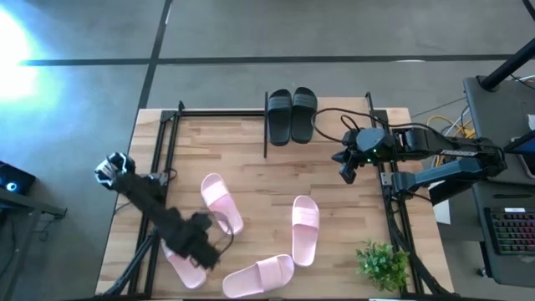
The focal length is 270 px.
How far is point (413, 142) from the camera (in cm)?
64.0
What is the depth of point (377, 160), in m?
0.71
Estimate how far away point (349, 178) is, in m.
0.73
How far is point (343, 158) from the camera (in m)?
0.77
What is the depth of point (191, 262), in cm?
74.4
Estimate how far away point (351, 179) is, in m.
0.73
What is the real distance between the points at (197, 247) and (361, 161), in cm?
49.2
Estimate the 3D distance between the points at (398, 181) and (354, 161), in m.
0.26
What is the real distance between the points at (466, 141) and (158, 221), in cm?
76.4
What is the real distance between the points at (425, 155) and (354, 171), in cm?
17.9
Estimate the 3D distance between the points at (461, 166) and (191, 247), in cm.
77.8
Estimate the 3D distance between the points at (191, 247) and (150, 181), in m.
0.37
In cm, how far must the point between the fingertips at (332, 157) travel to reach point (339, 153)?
3.4
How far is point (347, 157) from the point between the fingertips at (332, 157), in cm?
7.6
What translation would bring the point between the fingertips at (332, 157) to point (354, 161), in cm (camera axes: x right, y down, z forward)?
4.1, 1.0, -8.9
